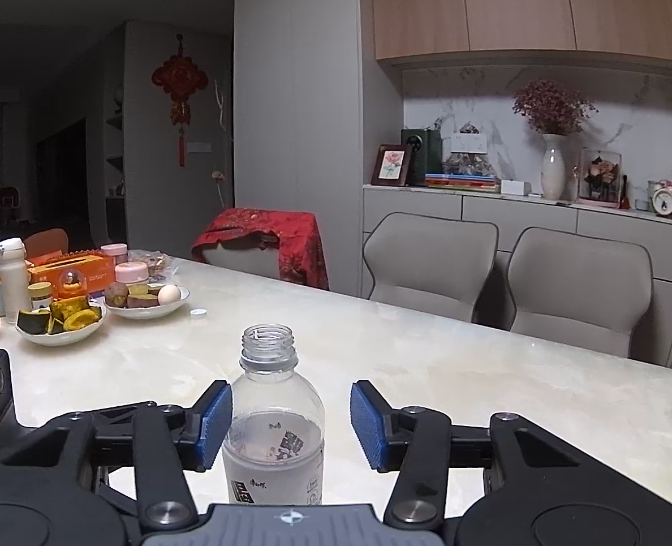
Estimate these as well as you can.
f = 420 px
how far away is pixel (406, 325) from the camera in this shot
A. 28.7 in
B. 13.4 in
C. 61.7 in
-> A
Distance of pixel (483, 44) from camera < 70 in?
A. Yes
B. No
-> A
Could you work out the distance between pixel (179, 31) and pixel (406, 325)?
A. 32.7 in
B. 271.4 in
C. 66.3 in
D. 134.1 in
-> D
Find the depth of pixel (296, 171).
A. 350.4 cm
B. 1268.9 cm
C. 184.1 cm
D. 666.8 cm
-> C
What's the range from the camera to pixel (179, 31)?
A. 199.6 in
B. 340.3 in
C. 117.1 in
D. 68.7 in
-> C
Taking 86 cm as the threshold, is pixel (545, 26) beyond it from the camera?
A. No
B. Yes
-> B
